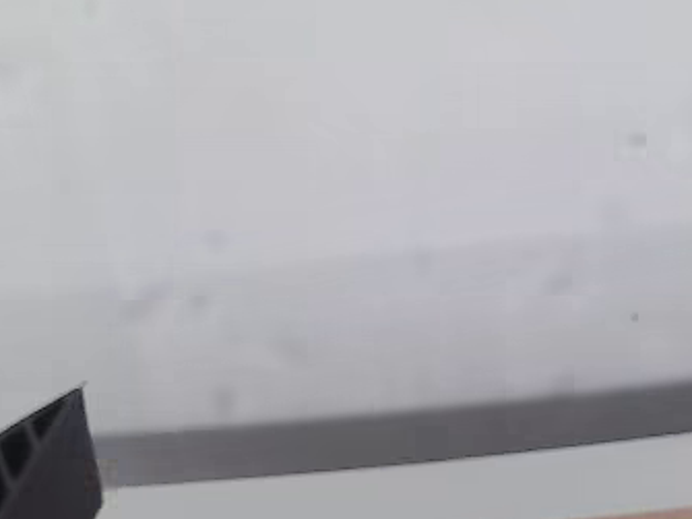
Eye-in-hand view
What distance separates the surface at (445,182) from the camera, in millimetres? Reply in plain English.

The surface at (445,182) is at a depth of 720 mm.

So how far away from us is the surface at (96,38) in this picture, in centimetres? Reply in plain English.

The estimated depth of the surface at (96,38) from the camera is 66.3 cm.

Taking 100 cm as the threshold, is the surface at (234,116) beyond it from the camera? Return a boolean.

false

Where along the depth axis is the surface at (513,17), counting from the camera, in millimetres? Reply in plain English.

The surface at (513,17) appears at a camera distance of 651 mm.

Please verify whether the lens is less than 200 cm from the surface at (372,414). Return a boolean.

true

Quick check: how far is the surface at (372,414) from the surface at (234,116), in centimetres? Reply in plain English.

A string stretched from the surface at (372,414) to the surface at (234,116) would measure 26.0 cm.

